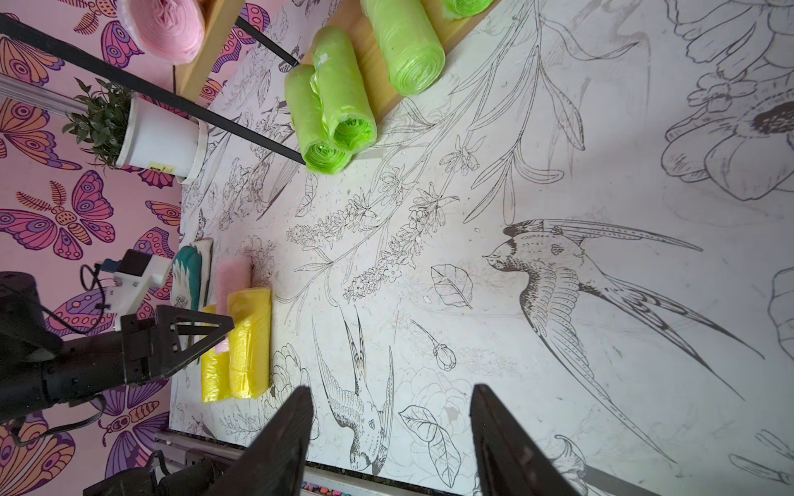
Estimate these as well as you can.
Question: Which of the pink roll @ (163,25) or the yellow roll @ (249,302) leaves more empty space between itself and the bottom of the image?
1) the yellow roll
2) the pink roll
Answer: 2

Question: The arm must reach the pink roll @ (163,25), starting from the lime green roll @ (409,44); which direction across the image is that, left or right?
1) left
2) right
Answer: 1

Question: Which way would you flick the pink roll @ (163,25), left or right from the camera's view, to shrink its gap to the lime green roll @ (409,44)?
1) left
2) right
Answer: 2

Question: Should the camera pan left to bring the yellow roll @ (249,302) to the centre of the shot?
1) yes
2) no
Answer: 1

Question: Scanning sideways across the image, starting from which edge, right or left, would the yellow roll @ (249,302) turn up sooner?
1) left
2) right
Answer: 1

